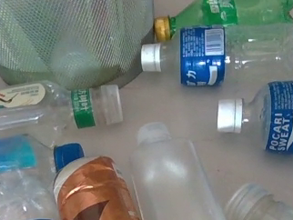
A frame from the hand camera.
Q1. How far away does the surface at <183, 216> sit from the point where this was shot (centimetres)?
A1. 24

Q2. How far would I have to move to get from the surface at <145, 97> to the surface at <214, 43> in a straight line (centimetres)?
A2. 10

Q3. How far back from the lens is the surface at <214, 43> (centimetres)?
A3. 37

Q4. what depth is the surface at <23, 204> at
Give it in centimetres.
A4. 27

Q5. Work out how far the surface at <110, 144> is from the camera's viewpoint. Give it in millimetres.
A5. 368

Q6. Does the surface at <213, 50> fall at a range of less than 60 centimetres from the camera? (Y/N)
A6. Y

